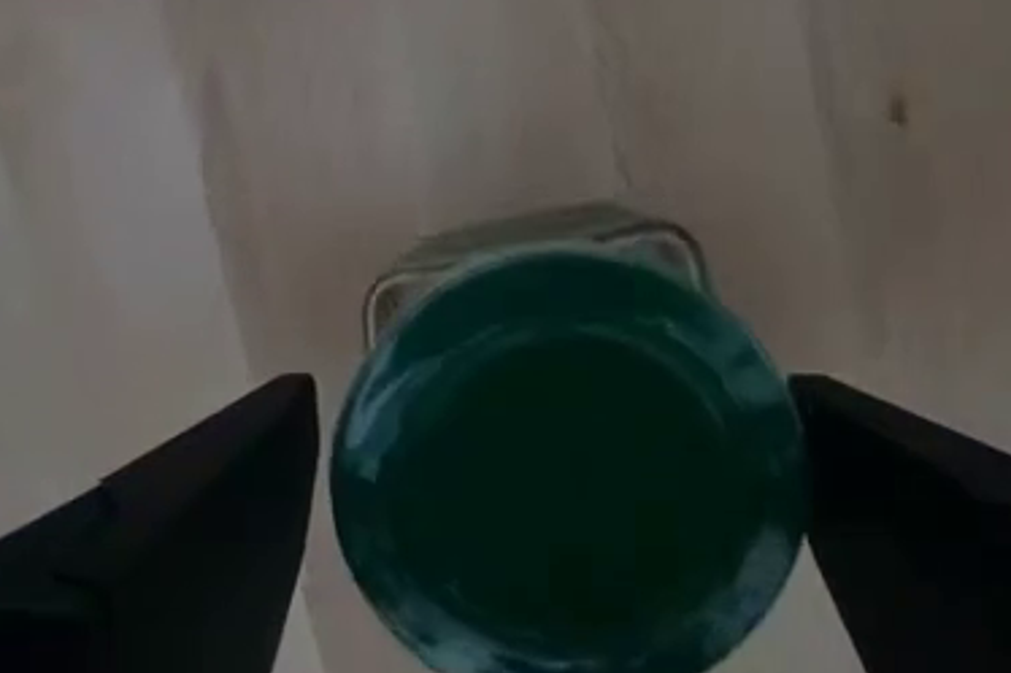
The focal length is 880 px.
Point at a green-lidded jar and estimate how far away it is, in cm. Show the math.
Location: (566, 458)
Edge pixels: (333, 509), (797, 416)
Span in pixels = √((797 - 333)² + (509 - 416)²) = 473 px
True span ≈ 4.5 cm
Distance from the camera = focal length · true span / span in pixels = 880 · 4.5 / 473 = 8.4 cm
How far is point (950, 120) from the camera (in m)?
0.181
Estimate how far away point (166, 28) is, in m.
0.189
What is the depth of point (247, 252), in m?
0.193
